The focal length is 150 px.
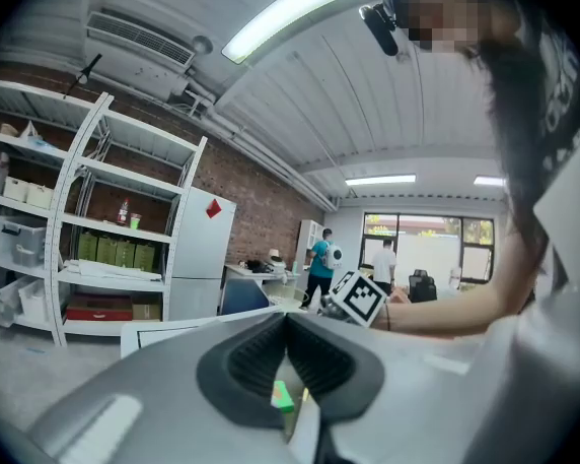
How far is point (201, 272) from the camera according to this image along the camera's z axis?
1.316 metres

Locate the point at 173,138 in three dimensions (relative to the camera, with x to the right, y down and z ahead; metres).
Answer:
(-0.978, -0.815, 0.993)

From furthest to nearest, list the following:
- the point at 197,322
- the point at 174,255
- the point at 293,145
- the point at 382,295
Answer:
the point at 293,145, the point at 174,255, the point at 197,322, the point at 382,295

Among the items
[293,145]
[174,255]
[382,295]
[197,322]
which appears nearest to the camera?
[382,295]

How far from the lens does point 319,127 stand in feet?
6.527

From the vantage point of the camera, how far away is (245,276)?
5.949ft

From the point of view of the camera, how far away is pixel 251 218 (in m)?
2.512

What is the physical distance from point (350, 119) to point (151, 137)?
7.432ft

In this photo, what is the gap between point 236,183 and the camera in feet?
7.373

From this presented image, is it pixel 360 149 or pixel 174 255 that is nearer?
pixel 174 255

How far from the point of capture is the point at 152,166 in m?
1.311

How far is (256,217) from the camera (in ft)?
8.450

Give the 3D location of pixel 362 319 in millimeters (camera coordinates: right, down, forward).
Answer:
(106, 124, 191)

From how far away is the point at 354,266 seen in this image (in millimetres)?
4070

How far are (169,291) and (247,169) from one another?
2.106 metres

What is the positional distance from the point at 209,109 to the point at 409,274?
16.932ft

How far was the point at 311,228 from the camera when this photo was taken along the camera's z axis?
136.51 inches

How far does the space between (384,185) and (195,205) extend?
3721 millimetres

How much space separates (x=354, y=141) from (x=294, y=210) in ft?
6.049

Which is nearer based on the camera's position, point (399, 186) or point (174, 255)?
point (174, 255)

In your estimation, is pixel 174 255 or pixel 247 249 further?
pixel 247 249

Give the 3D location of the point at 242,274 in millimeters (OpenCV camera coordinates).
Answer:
(-589, 536, 1817)

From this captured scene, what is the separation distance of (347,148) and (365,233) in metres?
2.624
